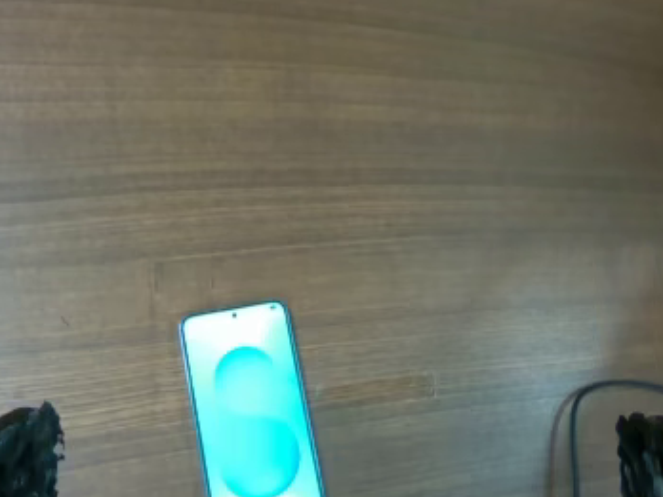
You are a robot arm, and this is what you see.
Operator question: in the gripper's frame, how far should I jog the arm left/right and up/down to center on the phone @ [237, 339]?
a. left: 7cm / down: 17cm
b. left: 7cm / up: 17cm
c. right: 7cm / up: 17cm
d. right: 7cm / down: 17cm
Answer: a
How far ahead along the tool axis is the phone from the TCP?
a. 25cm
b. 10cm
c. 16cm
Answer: a
